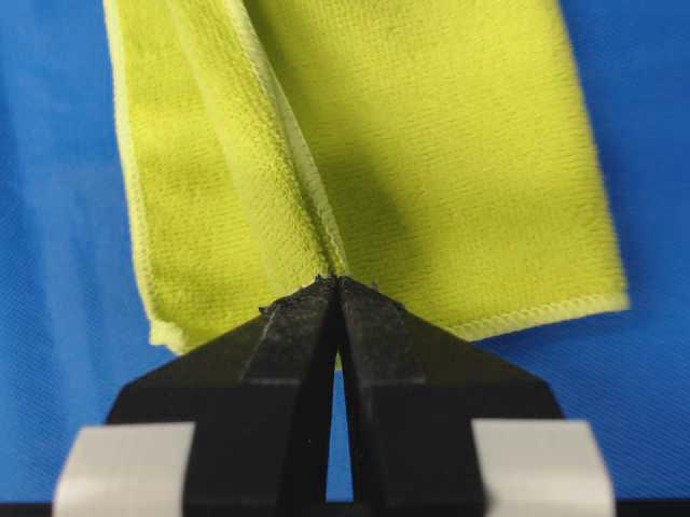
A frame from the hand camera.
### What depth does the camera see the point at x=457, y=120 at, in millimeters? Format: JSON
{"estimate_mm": 225}

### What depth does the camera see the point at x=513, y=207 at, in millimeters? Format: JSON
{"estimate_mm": 218}

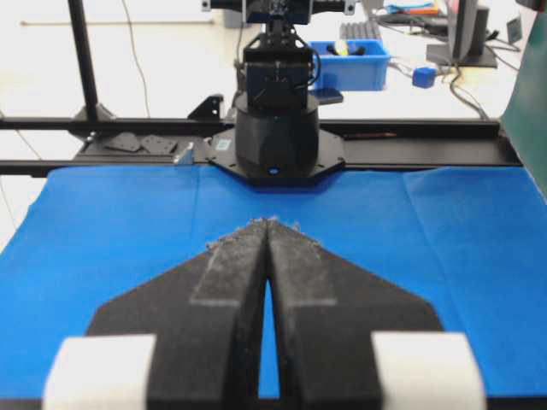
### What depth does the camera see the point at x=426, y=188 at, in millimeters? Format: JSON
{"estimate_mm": 783}

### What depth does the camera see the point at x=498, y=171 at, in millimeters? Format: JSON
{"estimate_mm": 838}

